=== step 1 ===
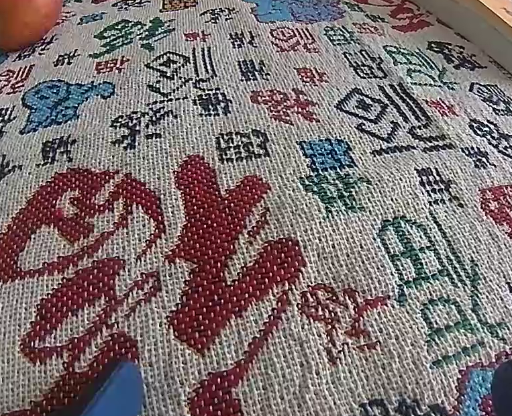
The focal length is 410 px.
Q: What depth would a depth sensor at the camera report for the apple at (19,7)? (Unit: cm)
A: 23.9
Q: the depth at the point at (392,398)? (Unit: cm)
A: 11.0
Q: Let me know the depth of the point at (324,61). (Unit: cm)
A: 25.3
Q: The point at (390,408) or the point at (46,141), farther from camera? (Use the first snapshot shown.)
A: point at (46,141)
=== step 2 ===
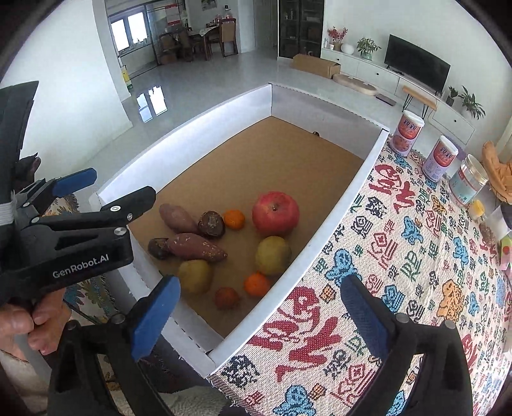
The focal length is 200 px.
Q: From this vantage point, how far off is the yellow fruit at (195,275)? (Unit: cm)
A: 23.1
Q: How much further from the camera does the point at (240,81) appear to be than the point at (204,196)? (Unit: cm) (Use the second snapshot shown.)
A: 166.5
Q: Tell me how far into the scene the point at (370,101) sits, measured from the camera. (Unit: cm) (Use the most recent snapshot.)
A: 174.9
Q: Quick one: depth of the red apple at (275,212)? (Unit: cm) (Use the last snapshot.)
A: 26.3
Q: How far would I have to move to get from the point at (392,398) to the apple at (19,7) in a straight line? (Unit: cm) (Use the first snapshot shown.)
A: 32.3
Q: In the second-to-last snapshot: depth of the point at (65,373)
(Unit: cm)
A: 11.5
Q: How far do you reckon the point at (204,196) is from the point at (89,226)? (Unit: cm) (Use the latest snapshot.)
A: 26.6
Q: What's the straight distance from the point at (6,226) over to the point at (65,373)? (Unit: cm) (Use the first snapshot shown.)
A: 7.6
